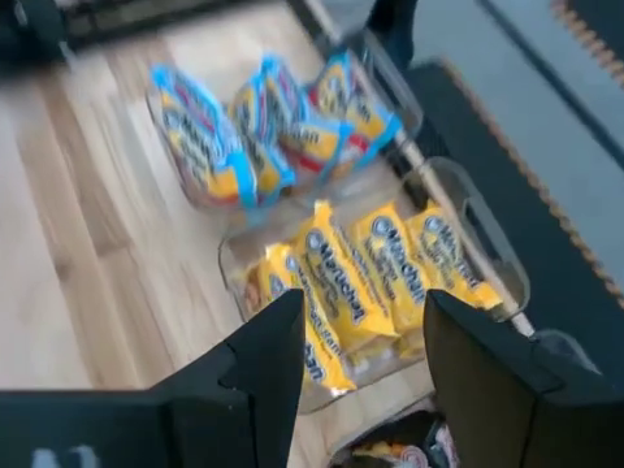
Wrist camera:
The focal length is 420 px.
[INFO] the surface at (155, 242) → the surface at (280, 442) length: 43.6 centimeters
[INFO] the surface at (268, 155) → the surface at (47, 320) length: 28.2 centimeters
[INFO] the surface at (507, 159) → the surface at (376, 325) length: 131.3 centimeters
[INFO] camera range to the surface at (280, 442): 7.6 centimeters
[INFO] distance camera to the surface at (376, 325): 36.2 centimeters
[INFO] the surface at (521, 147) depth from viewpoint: 148.7 centimeters
